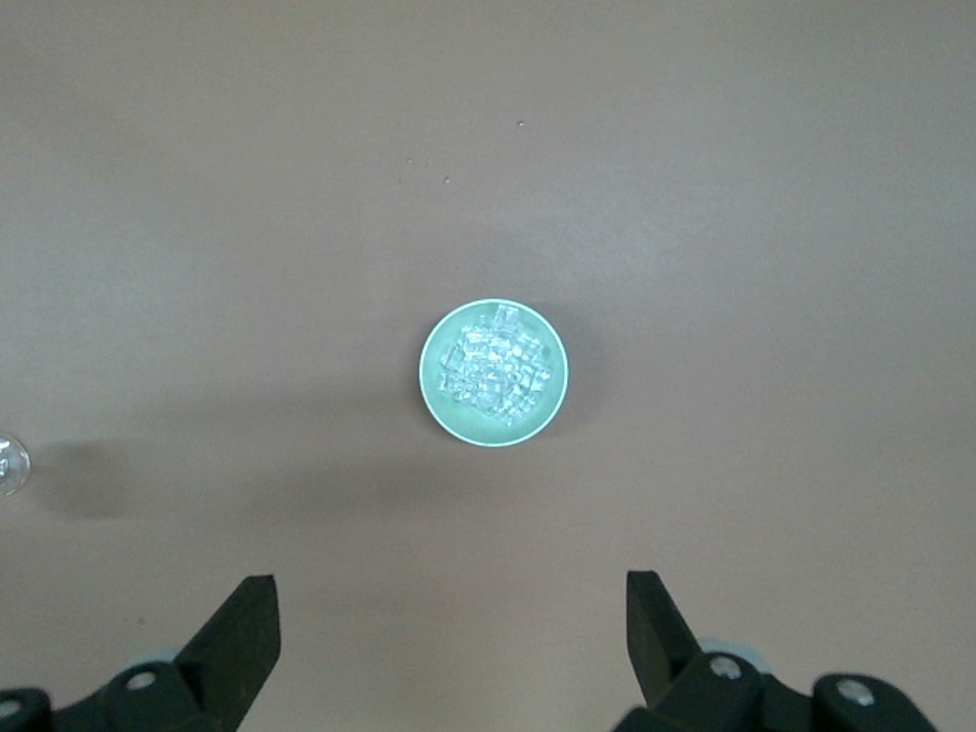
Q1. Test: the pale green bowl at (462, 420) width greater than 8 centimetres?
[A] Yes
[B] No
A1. [A]

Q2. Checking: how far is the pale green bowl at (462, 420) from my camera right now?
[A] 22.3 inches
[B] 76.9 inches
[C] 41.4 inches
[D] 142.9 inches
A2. [A]

